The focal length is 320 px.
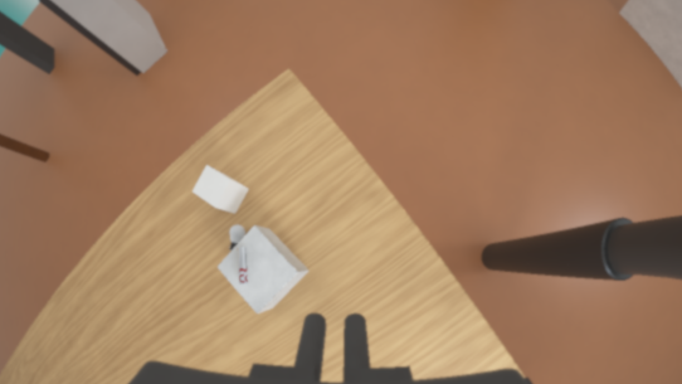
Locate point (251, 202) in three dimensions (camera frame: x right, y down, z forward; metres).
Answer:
(-0.126, 0.014, 0.433)

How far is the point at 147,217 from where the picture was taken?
45.9 cm

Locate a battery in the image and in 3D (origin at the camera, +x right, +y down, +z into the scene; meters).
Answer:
(242, 265), at (-0.115, 0.085, 0.353)

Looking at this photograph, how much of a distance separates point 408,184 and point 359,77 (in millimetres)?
447

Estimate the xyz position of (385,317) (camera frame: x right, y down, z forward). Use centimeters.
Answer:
(5.6, 15.7, 37.4)

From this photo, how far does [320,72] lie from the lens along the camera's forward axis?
46.27 inches

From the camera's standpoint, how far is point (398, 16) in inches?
46.47

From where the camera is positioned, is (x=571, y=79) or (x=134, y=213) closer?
(x=134, y=213)

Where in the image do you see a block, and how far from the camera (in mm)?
[220,190], 384 mm

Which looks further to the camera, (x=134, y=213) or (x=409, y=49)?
(x=409, y=49)

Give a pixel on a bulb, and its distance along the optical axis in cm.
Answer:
(235, 236), 40.6 cm

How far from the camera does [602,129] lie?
37.44 inches

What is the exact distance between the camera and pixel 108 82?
141.4 centimetres

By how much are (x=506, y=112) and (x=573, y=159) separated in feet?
1.022

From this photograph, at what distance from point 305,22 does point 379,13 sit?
321 millimetres

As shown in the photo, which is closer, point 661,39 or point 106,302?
point 106,302

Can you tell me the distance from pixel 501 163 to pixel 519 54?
0.491 metres

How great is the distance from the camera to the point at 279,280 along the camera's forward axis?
35.2cm

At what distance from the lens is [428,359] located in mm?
353

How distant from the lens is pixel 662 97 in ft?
3.000
